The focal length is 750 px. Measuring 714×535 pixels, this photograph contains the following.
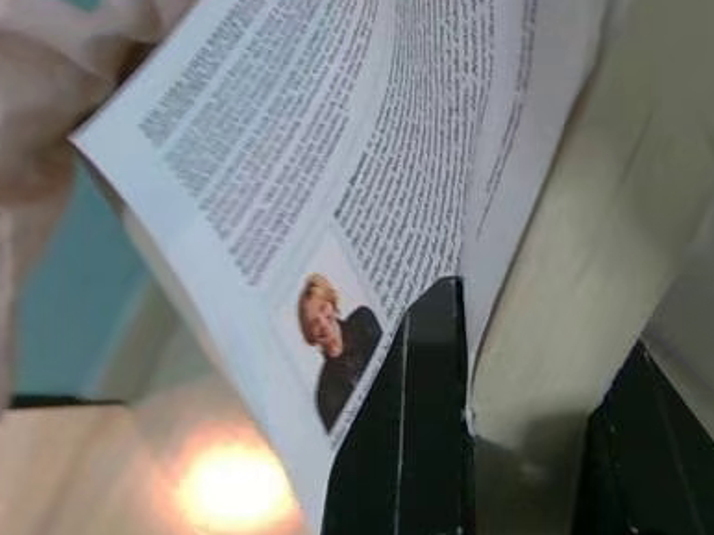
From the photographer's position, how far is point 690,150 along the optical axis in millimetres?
58

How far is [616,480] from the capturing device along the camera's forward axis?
0.066 m

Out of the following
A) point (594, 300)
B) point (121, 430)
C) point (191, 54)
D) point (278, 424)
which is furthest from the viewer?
point (121, 430)

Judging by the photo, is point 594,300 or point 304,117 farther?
point 304,117

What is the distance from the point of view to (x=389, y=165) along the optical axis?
0.139 metres

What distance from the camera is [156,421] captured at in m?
0.908

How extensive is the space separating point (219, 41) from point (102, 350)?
0.774 meters

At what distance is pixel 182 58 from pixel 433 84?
146 millimetres

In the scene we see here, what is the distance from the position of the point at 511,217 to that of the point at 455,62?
0.048 meters

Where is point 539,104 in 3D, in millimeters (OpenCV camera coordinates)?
(15, -14, 62)

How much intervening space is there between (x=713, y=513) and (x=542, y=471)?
0.016 m

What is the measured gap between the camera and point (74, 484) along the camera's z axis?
0.973 meters

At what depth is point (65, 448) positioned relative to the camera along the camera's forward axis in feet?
3.216

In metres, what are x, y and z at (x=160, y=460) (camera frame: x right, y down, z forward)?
(-0.218, 0.214, 0.896)

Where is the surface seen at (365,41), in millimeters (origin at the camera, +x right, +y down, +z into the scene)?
(2, -51, 167)

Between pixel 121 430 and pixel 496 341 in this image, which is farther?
pixel 121 430

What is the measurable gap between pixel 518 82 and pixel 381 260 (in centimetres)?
6.9

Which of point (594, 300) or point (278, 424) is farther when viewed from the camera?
point (278, 424)

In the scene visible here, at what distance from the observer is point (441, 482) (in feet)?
0.217

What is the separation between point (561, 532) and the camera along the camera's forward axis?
79mm

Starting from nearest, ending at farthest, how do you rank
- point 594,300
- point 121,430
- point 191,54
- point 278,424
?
point 594,300
point 278,424
point 191,54
point 121,430

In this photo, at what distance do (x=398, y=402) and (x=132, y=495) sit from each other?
0.924 metres

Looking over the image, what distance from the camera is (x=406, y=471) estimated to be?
67mm
